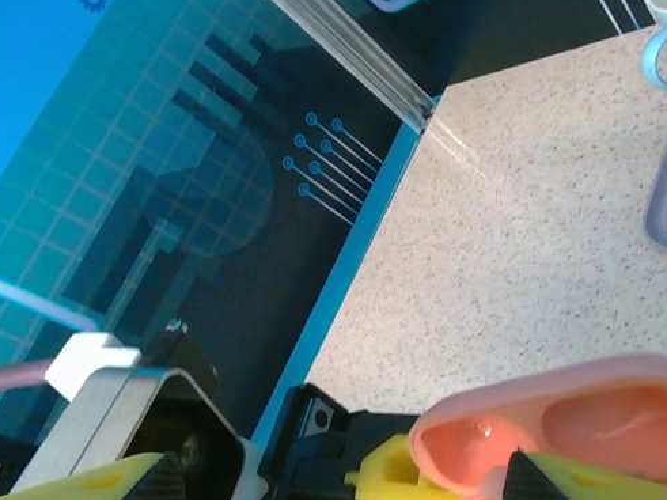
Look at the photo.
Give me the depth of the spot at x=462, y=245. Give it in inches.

Roughly 23.0in.

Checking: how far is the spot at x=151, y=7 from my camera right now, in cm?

About 64.1cm from the camera.

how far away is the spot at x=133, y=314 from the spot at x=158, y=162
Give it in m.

~0.186m

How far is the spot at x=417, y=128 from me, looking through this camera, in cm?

It's about 84.0cm away.

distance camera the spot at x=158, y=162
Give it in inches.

Its depth is about 25.5in.

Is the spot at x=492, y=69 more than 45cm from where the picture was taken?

yes

